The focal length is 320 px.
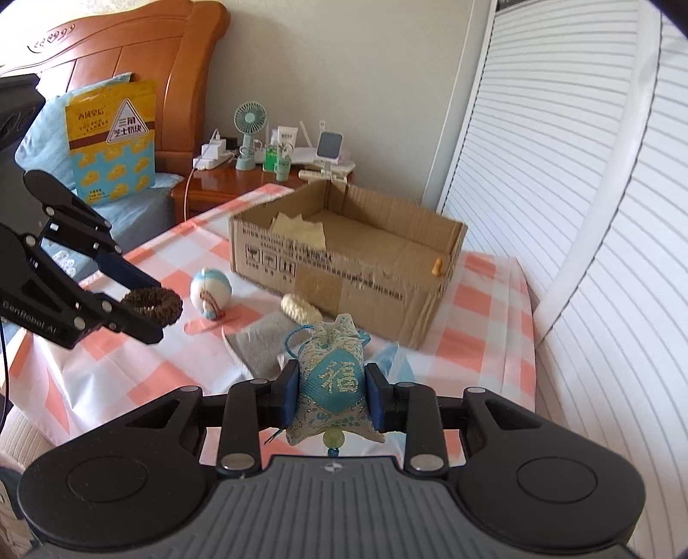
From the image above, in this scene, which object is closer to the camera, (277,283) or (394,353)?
(394,353)

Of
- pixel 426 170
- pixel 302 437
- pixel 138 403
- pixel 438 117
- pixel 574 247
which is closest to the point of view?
pixel 302 437

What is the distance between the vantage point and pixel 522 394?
0.291 m

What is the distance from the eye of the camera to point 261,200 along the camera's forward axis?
0.574 meters

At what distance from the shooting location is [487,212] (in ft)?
2.361

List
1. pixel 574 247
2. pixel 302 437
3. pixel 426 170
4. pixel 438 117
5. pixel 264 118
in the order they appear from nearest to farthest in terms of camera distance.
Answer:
pixel 302 437 → pixel 574 247 → pixel 264 118 → pixel 438 117 → pixel 426 170

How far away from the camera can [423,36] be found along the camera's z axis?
2.468ft

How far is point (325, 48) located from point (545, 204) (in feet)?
2.677

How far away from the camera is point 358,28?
755mm

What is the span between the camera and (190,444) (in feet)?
0.234

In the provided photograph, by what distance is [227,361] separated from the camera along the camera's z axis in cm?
28.2

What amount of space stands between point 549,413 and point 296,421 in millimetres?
400

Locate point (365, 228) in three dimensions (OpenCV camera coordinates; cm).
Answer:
(4.9, -10.7, 52.0)

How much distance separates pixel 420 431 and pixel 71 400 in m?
0.297

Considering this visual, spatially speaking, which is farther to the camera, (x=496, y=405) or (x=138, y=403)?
(x=138, y=403)

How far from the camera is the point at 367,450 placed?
0.232 metres

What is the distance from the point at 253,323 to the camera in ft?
1.026

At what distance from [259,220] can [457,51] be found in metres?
0.929

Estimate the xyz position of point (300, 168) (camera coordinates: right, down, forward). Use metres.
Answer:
(-0.108, -0.383, 0.926)

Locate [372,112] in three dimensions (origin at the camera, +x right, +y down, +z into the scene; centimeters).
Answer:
(12.2, -60.0, 93.6)

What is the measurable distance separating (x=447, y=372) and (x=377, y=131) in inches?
36.03

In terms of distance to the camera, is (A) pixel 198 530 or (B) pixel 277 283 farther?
(B) pixel 277 283

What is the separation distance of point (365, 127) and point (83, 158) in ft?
2.818
